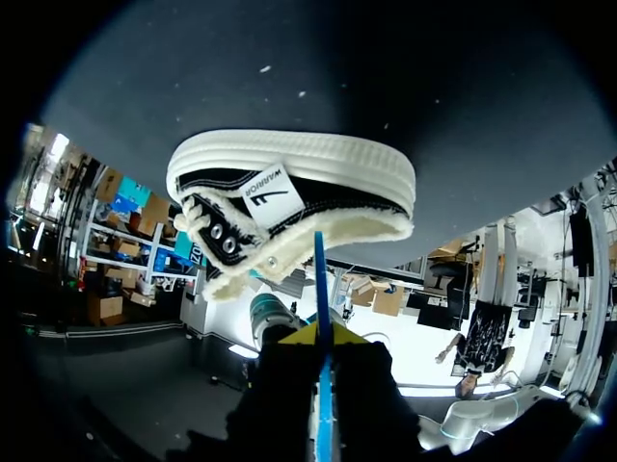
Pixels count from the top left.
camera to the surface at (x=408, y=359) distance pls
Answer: roughly 9.1 ft
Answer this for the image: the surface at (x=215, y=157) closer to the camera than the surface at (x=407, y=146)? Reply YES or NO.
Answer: NO
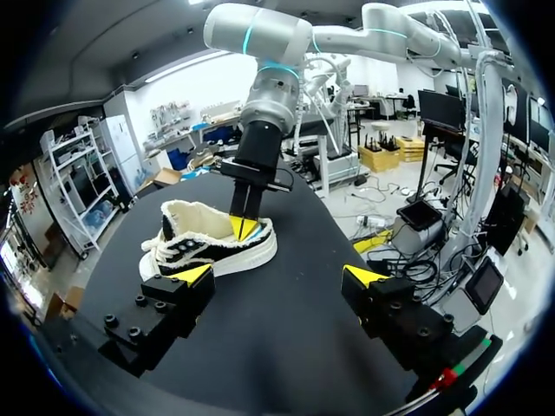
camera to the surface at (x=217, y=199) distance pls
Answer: roughly 1.6 ft
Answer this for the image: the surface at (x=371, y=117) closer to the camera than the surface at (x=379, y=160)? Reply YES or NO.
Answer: NO
